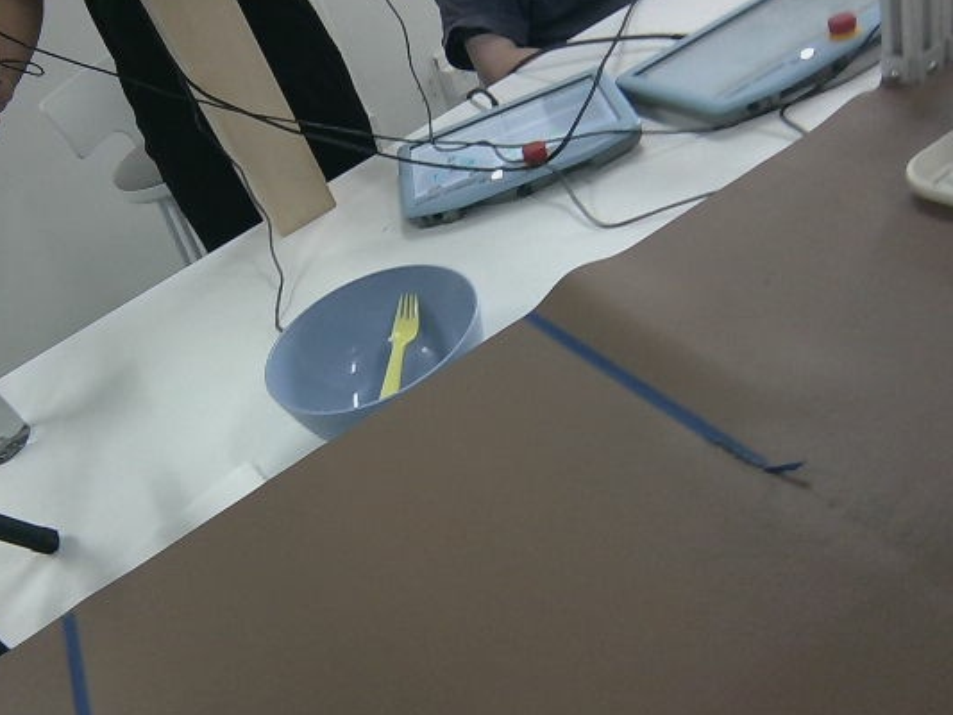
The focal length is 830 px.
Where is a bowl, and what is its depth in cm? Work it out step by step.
Location: (328, 361)
Endpoints: (277, 401), (464, 279)
Size in the image = √((464 - 277)² + (401 - 279)²) = 223 px
Actual size ≈ 19.1 cm
Distance = focal length × actual size / size in the image = 830 × 19.1 / 223 = 71.1 cm
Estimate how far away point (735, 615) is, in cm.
39.0
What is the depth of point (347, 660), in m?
0.456
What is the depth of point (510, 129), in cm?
106.0
